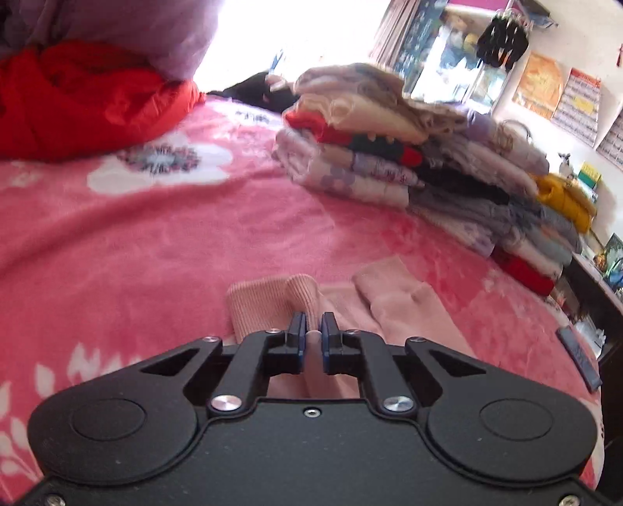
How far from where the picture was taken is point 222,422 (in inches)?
2.07

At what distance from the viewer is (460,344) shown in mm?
213

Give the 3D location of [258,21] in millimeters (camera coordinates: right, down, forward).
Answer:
(-524, -2204, 2112)

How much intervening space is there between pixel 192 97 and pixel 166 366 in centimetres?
60.8

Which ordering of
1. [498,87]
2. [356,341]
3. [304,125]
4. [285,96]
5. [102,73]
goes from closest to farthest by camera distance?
1. [356,341]
2. [102,73]
3. [304,125]
4. [285,96]
5. [498,87]

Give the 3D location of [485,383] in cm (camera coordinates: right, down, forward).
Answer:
(4.5, 3.5, 6.1)

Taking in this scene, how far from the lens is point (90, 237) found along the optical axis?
0.568 feet

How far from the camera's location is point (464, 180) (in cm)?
45.8

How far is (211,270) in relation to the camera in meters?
0.209

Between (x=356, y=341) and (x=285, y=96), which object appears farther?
(x=285, y=96)

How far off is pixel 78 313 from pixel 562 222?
715mm

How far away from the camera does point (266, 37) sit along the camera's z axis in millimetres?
2252

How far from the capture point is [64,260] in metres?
0.146

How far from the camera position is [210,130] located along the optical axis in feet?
1.571

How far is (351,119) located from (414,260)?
0.646 ft

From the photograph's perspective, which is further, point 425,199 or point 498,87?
point 498,87

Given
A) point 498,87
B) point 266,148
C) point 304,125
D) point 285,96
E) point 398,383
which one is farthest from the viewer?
point 498,87

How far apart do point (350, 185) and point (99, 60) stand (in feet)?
1.335

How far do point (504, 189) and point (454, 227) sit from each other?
135 mm

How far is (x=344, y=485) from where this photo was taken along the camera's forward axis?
0.038m

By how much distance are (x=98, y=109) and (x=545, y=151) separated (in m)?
2.006

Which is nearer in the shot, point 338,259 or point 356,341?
point 356,341

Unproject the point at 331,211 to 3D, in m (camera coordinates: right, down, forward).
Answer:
(0.023, -0.050, 0.365)
